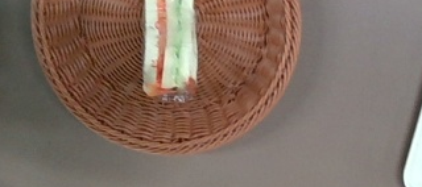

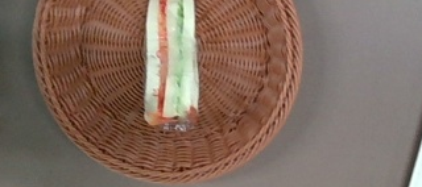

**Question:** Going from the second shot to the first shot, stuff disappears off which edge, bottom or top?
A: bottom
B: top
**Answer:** B

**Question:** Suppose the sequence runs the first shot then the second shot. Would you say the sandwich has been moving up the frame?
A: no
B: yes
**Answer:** A

